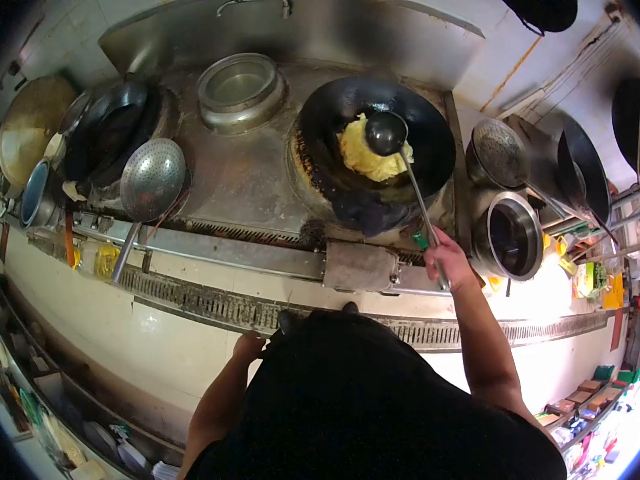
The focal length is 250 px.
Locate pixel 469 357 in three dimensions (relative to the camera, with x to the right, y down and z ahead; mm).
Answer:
(288, 229, 373)

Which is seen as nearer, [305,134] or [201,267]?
[305,134]

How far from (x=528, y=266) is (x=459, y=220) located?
315mm

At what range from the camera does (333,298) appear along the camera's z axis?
139.9 centimetres

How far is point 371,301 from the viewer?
140.3cm

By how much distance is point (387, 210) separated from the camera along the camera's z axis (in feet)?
1.676

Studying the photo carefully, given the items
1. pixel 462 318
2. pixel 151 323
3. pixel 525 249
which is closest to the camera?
pixel 462 318

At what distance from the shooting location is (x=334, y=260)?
61.2 cm

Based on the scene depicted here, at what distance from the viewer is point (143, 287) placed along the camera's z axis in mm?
1318

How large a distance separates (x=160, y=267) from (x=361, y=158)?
4.571ft

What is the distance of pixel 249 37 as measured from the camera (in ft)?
2.876

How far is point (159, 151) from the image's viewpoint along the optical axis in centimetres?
69.5

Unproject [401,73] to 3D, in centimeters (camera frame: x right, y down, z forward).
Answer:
(35.4, -73.6, 85.9)

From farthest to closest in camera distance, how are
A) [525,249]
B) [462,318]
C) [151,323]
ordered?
[151,323]
[525,249]
[462,318]

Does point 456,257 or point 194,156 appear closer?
point 456,257

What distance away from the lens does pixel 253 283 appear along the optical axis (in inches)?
54.17

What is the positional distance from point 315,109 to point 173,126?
0.598 metres

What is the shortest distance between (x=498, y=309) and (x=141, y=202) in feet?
6.662

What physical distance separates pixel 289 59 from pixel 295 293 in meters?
1.219

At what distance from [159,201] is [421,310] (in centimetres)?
145.6

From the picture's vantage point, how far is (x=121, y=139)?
617 mm

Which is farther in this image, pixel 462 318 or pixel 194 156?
pixel 194 156

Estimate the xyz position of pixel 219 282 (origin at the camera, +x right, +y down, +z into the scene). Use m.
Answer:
(-0.595, 0.253, 1.357)
